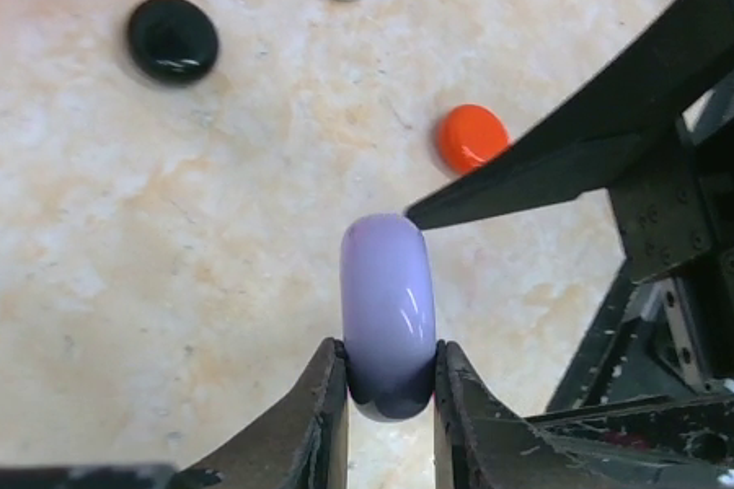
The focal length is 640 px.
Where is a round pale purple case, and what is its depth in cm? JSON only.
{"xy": [385, 266], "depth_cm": 13.6}
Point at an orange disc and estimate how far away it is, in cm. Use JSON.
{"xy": [472, 136], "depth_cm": 40.3}
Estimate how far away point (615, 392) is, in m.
0.421
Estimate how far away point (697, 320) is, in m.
0.213
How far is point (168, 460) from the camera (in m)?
0.295
